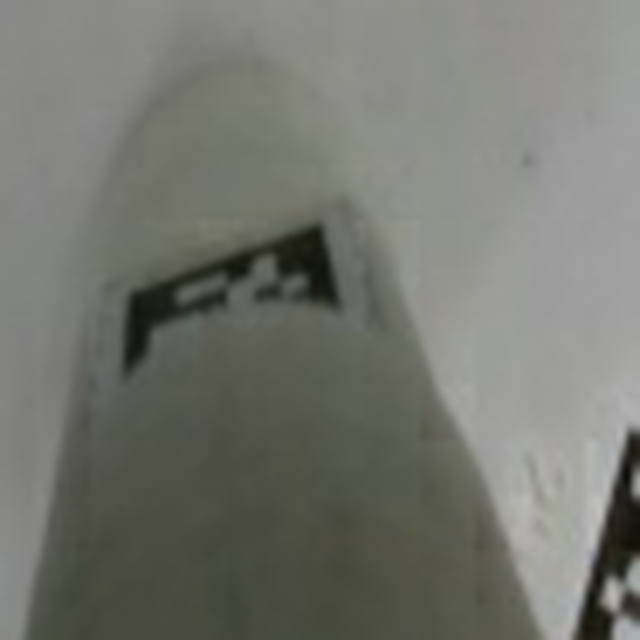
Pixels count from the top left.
Pixel column 113, row 237 and pixel column 430, row 147: distance? Give it in cm.
Answer: Roughly 4.0 cm in a straight line.
How far away from the viewer does pixel column 216, row 92 sit? Give it in cm.
Answer: Close to 13.2 cm.
Let me know the depth of pixel column 430, row 147. Give it in cm.
Answer: Pixel column 430, row 147 sits about 13.8 cm away.
depth from camera for pixel column 622, row 436
Give it in cm.
Answer: The depth is 14.8 cm.
